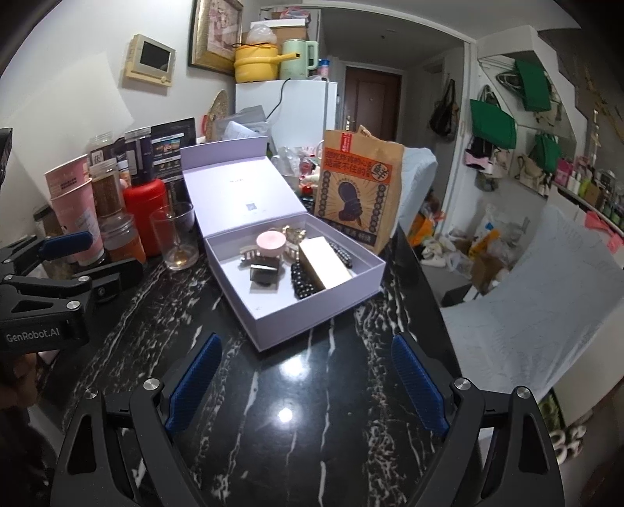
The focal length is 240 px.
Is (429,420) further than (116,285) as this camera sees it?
No

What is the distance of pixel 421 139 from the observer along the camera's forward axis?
2.51 meters

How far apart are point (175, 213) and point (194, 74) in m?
0.77

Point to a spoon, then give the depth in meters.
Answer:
(176, 238), 0.377 meters

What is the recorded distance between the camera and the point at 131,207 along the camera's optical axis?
370 mm

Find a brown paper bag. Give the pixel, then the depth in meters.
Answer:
(357, 187), 0.433 meters

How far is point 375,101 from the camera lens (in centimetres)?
311.3

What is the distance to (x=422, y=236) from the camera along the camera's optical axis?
1.95 m

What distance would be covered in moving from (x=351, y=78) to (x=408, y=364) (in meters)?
4.23

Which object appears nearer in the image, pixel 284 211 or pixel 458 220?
pixel 284 211

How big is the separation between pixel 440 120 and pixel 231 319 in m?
2.38

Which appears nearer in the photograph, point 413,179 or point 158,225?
point 158,225

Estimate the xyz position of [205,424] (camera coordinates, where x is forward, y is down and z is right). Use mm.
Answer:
(200, 170, -109)

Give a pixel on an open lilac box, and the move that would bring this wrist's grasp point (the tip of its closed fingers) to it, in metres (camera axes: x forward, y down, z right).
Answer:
[300,320], offset (0.174, 0.033, -0.009)

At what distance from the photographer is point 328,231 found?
0.46 meters

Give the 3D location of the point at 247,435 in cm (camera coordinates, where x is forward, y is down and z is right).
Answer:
(19.7, 17.4, -6.2)

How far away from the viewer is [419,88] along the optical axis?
2.34 metres

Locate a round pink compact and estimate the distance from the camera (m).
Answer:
(270, 241), 0.397 m

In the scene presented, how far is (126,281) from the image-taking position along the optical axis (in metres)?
0.12

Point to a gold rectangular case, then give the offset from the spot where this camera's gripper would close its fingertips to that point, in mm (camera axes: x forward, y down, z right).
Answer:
(324, 263), offset (224, -40, 24)

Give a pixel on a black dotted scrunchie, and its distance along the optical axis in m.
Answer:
(302, 283), 0.364 m

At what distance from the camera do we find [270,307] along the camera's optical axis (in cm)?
35.0

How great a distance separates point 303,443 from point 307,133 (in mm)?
1200
